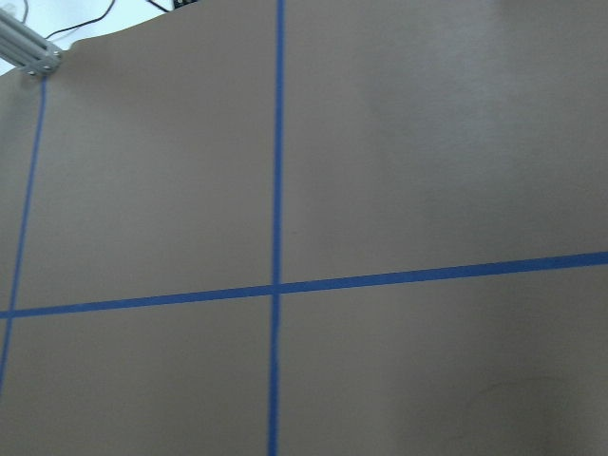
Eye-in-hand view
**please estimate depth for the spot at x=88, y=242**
Somewhere near 0.563 m.

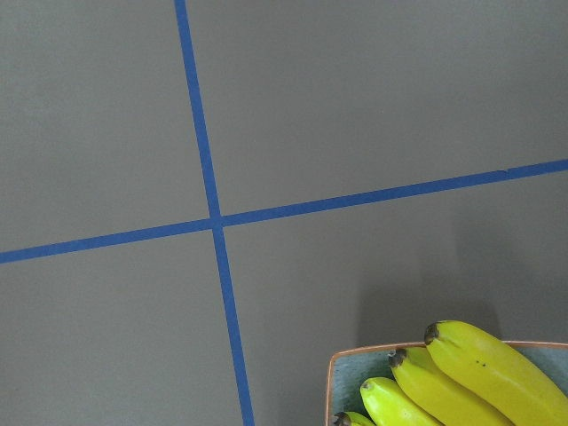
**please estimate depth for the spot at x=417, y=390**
Somewhere near 0.296 m.

